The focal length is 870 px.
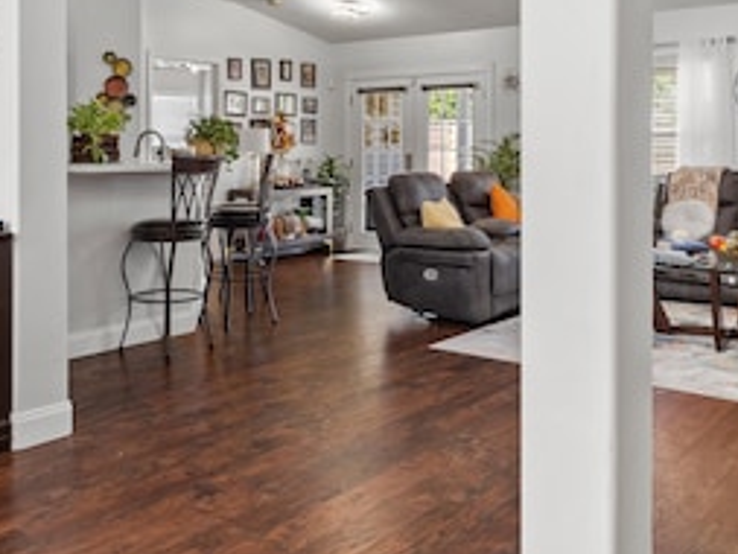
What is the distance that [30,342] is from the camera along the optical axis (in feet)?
11.4

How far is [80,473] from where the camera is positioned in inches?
126

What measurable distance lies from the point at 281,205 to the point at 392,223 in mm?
3365

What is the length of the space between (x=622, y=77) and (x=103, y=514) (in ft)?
6.84

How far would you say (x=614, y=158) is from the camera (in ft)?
5.98

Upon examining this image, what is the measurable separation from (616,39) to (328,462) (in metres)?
2.05

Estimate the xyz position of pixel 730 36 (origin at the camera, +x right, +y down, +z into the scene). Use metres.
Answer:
(2.97, -2.00, 6.99)

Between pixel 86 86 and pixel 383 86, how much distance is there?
416cm

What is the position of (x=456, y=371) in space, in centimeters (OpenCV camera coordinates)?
(45, 47, 462)

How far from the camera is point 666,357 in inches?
193

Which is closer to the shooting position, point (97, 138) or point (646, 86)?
point (646, 86)

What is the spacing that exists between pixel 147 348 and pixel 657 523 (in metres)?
3.12

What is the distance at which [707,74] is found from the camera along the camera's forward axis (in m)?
7.10

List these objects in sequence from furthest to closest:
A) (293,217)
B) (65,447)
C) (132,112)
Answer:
(293,217) > (132,112) > (65,447)

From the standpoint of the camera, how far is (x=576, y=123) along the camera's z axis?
187 cm

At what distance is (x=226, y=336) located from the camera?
537 centimetres

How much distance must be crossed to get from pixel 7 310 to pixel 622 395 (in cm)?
240

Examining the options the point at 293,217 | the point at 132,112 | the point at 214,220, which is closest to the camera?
the point at 214,220

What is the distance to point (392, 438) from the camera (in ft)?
11.8

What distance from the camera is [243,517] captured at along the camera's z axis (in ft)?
9.34

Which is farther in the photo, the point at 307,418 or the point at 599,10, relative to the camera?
the point at 307,418

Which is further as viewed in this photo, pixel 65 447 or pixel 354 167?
pixel 354 167

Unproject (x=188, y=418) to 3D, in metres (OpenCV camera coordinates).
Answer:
(-0.78, 0.58, 3.80)
